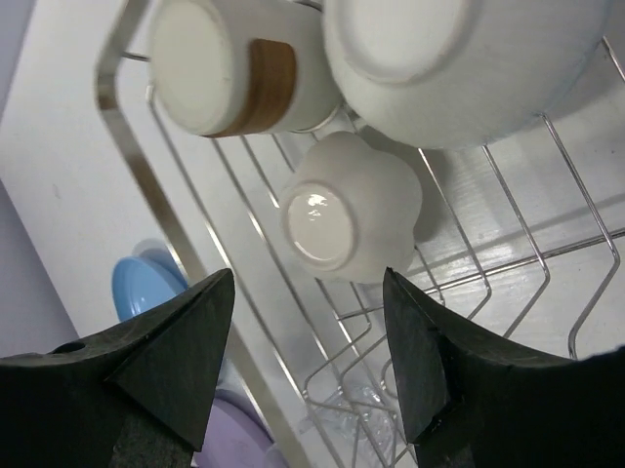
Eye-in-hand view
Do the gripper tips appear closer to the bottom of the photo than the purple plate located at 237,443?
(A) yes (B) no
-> B
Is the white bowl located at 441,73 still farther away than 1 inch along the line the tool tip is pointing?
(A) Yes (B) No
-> A
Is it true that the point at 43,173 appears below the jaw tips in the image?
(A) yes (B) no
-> B
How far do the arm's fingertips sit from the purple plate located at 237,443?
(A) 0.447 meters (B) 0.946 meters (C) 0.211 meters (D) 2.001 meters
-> A
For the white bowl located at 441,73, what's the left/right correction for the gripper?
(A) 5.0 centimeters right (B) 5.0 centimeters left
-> A
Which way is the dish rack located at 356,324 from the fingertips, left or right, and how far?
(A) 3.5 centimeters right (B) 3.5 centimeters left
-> A
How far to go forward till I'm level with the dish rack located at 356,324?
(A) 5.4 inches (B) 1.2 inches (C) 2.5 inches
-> C
